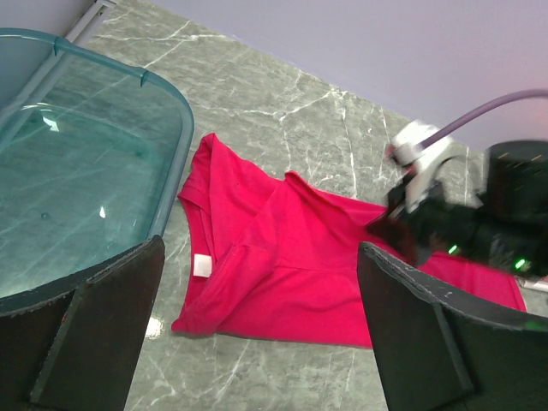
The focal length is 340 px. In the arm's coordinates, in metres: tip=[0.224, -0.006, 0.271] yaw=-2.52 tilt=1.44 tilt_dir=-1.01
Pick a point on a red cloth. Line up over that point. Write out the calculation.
Red cloth: pixel (280, 239)
Where the gripper would land: (173, 341)
Offset right in the picture ≈ 0.114 m
Offset up in the picture ≈ 0.132 m
Picture right, in the arm's axes = (cos(yaw), sin(yaw)) = (cos(-2.52), sin(-2.52)) = (-0.813, -0.582)
Picture up, in the arm's axes = (-sin(yaw), cos(yaw)) = (0.582, -0.813)
Move = offset right × picture right + offset up × picture up = 0.114 × (-0.813, -0.582) + 0.132 × (0.582, -0.813) = (-0.016, -0.174) m
Goal = tip + move = (0.224, -0.006) + (-0.016, -0.174) = (0.208, -0.180) m
Distance to move = √((-0.016)² + (-0.174)²) = 0.175 m
Already lined up (within 0.02 m)? 0.175 ≥ 0.02, so no
